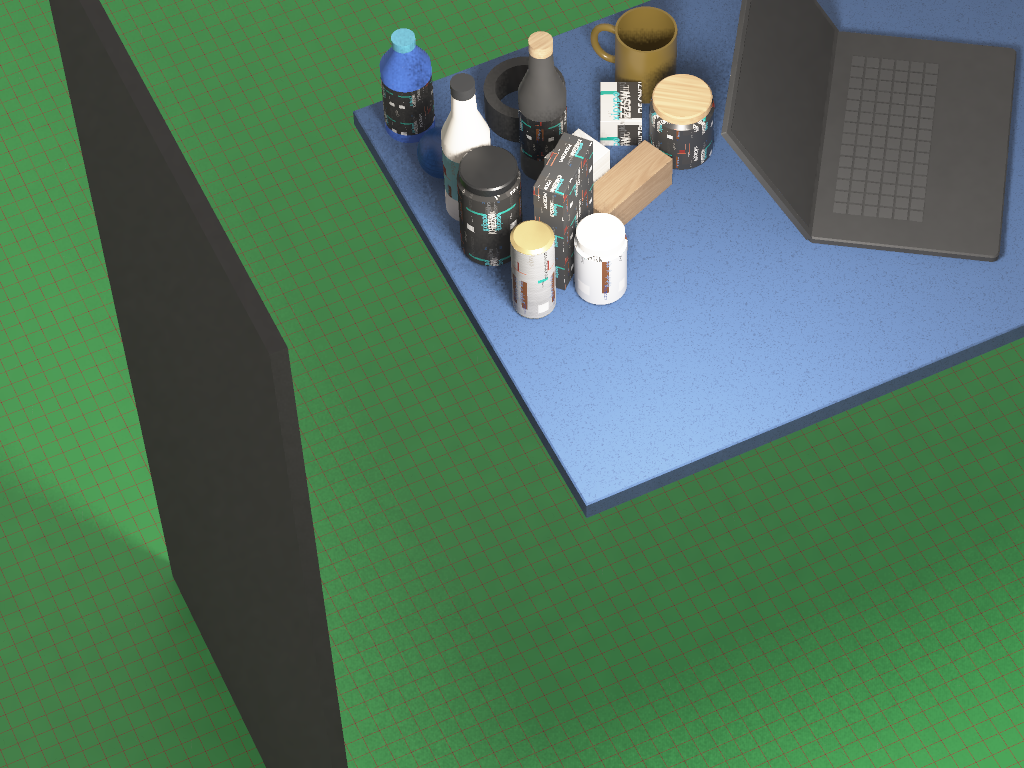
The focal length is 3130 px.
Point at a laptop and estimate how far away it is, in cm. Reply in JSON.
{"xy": [872, 131], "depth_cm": 397.4}
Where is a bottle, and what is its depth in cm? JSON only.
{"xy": [540, 106], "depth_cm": 384.1}
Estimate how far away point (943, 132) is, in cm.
397.0
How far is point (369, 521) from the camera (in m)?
4.720
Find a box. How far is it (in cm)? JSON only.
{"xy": [621, 113], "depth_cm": 395.5}
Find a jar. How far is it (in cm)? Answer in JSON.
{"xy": [488, 204], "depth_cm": 377.3}
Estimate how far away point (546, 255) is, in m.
3.732
